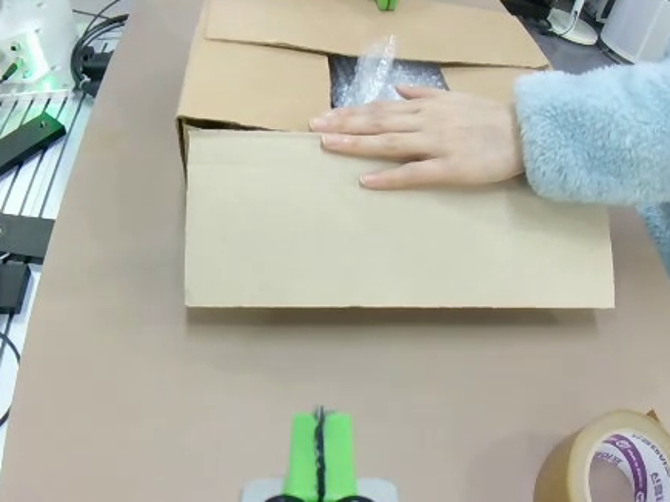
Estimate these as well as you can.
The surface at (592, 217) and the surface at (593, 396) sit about 14 centimeters from each other.
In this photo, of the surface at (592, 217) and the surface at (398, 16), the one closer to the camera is the surface at (592, 217).
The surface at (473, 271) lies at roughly 39 centimeters from the camera.
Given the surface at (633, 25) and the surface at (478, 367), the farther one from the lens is the surface at (633, 25).
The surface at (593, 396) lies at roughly 40 centimeters from the camera.
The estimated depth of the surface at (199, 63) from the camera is 43 centimeters.
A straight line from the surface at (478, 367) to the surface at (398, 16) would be 36 centimeters long.
